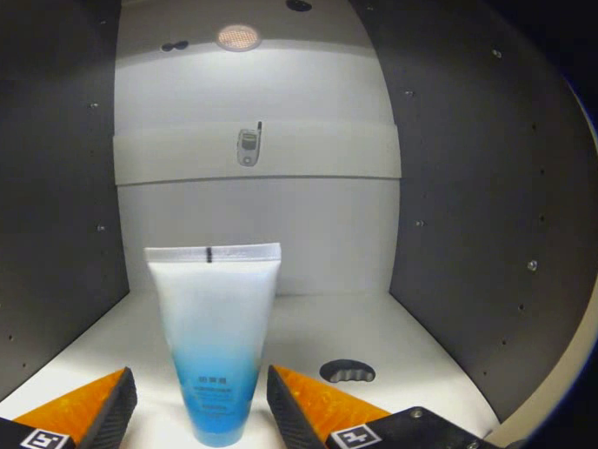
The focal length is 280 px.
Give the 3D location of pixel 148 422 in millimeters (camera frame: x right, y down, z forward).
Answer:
(-76, 132, 109)

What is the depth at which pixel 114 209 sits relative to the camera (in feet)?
0.897

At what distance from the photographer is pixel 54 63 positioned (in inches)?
5.88

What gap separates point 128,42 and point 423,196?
0.423m

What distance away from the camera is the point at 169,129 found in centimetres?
28.2

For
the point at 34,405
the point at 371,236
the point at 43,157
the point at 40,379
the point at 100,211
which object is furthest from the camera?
the point at 371,236

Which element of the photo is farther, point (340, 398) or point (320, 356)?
point (320, 356)

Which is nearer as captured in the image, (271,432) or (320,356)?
(271,432)

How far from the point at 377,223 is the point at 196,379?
10.93 inches

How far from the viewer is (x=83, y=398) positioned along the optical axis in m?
0.073

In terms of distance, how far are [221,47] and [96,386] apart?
1.307ft

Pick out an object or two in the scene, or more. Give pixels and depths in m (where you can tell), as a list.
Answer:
- cell phone [249, 144]: 0.294 m
- round lamp [238, 37]
- pale back wall [250, 223]: 0.304 m
- white-to-blue squeeze tube [215, 345]: 0.088 m

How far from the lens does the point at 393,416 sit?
78 mm

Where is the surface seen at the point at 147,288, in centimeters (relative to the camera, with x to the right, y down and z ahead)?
(-18.2, 9.0, 30.4)

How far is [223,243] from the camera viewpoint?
30.3 centimetres

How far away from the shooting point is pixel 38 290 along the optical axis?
14.3 cm

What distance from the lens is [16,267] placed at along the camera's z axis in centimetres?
12.2

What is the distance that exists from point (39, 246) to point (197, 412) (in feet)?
0.608
